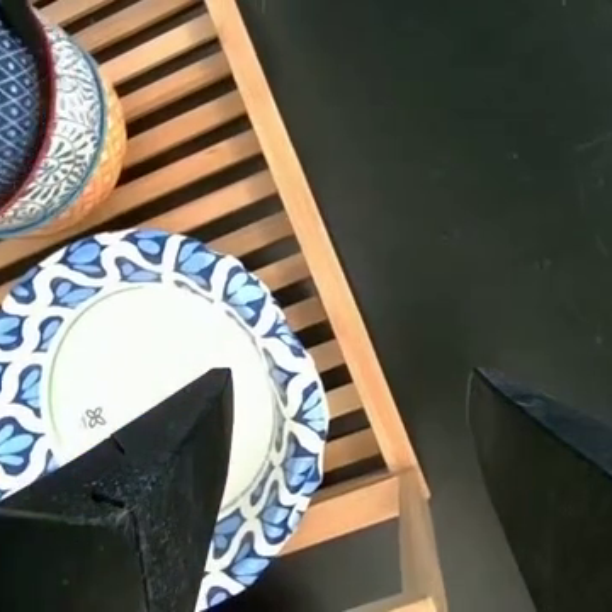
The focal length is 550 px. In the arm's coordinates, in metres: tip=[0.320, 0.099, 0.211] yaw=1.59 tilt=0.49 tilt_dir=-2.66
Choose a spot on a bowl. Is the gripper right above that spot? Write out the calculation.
Bowl: pixel (73, 147)
Going straight down, the gripper lands at: (418, 367)
Error right in the picture ≈ -0.158 m
Error up in the picture ≈ 0.107 m
Picture right, in the arm's axes = (cos(yaw), sin(yaw)) = (cos(1.59), sin(1.59)) = (-0.019, 1.000)
Picture up, in the arm's axes = (-sin(yaw), cos(yaw)) = (-1.000, -0.019)
Move = error right × picture right + error up × picture up = -0.158 × (-0.019, 1.000) + 0.107 × (-1.000, -0.019) = (-0.104, -0.160) m
Goal = tip + move = (0.320, 0.099) + (-0.104, -0.160) = (0.216, -0.061) m
Distance to move = √((-0.104)² + (-0.160)²) = 0.191 m
Lined up (within 0.02 m)? 0.191 ≥ 0.02, so no
